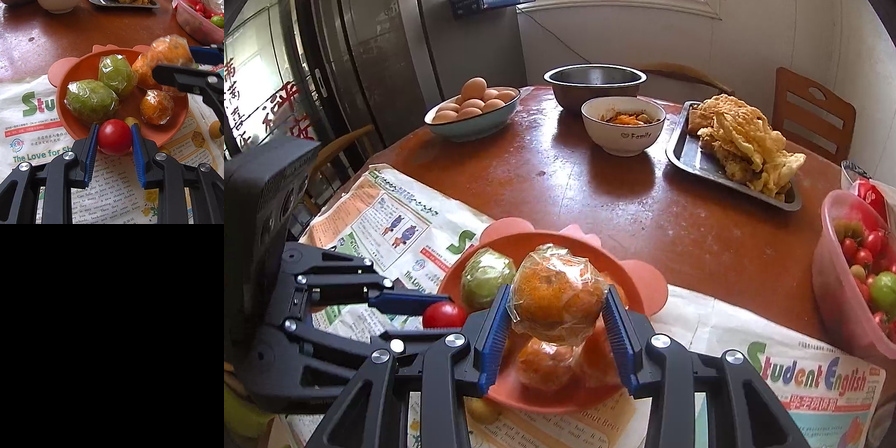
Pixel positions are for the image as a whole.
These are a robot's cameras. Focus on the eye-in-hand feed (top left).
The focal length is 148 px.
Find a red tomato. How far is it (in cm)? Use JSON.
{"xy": [114, 136], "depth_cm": 10.5}
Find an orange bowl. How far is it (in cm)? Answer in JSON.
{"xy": [64, 93], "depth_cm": 14.4}
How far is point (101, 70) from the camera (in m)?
0.16
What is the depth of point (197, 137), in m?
0.17
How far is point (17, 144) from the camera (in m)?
0.13
